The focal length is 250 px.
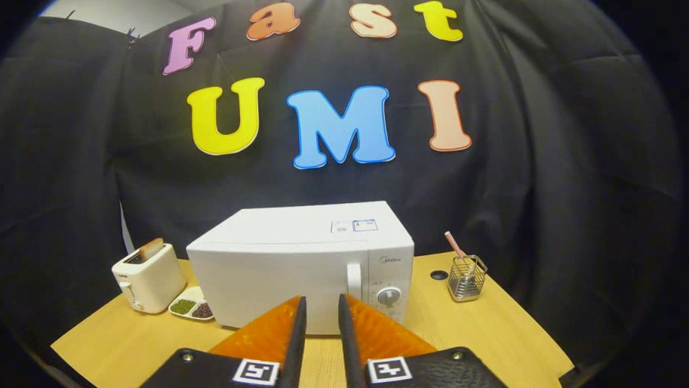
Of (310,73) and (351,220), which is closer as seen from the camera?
(351,220)

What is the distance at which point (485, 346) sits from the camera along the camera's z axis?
0.330 metres

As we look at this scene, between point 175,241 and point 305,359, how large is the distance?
814mm

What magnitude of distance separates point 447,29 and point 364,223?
976 mm

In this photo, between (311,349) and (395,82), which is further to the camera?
(395,82)

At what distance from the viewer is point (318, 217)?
0.547 m

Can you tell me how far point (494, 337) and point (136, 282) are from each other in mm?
824

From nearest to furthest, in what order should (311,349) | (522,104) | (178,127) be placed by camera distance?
(311,349)
(522,104)
(178,127)

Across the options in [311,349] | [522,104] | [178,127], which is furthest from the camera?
[178,127]

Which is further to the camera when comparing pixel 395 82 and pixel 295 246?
pixel 395 82

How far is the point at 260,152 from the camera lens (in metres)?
0.823

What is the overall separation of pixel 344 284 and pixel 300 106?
68.0cm

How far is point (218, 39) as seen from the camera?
2.478 ft

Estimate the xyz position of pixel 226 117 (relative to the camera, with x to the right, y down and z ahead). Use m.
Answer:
(-0.434, -0.332, 0.803)

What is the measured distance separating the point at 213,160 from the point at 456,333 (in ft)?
3.160

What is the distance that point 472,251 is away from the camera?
83.1 centimetres

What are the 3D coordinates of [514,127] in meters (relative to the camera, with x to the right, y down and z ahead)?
(0.619, -0.278, 0.709)

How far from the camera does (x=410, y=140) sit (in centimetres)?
81.1

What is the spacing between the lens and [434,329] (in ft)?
1.383

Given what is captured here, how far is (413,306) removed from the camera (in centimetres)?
51.0

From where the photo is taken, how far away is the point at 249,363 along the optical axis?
0.216 ft

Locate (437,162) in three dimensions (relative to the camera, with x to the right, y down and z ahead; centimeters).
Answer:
(32.5, -12.6, 81.6)

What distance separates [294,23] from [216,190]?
2.732 feet
